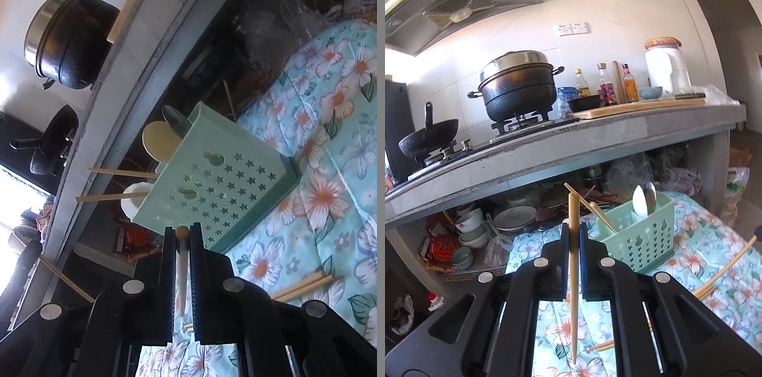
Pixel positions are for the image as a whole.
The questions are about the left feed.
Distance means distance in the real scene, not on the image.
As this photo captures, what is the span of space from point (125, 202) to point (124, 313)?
33.0cm

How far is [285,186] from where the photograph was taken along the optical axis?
297 mm

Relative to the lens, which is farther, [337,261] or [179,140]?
[179,140]

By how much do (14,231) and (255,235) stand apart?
1584mm

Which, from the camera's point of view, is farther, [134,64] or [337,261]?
[134,64]

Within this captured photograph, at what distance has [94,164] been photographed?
571 millimetres

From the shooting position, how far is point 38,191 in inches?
44.83

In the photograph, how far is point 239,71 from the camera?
74.3 cm

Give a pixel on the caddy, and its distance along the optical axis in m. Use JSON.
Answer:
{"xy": [217, 186], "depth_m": 0.309}

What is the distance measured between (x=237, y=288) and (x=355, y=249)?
0.543ft

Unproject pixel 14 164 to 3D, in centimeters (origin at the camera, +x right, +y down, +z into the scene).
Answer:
(-81.3, -9.8, 106.2)

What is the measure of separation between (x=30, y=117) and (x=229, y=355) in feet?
4.616

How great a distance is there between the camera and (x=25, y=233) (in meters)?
1.381

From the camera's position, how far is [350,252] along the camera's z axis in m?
0.190

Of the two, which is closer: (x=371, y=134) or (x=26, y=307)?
(x=371, y=134)

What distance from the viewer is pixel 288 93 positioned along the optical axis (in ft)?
1.252

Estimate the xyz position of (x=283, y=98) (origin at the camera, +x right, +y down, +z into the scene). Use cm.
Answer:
(15.3, -14.1, 39.0)

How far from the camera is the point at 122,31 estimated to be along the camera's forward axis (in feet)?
1.150
